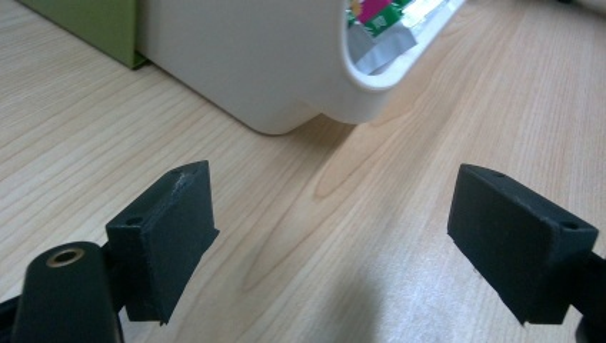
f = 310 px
(1) Which one's further back, the spot at (390, 222) or the spot at (389, 83)?
Solution: Out of the spot at (390, 222) and the spot at (389, 83), the one further from the camera is the spot at (390, 222).
(2) Which one's further back, the spot at (36, 227) or the spot at (199, 245)?
Solution: Out of the spot at (36, 227) and the spot at (199, 245), the one further from the camera is the spot at (36, 227).
(3) Which one's further back, the spot at (509, 287) or the spot at (419, 299)?
Solution: Out of the spot at (509, 287) and the spot at (419, 299), the one further from the camera is the spot at (419, 299).
(4) Please tell me the depth of the spot at (322, 100) as seen from the camera. Roughly is fine.
Solution: The z-distance from the camera to the spot at (322, 100) is 11 centimeters.
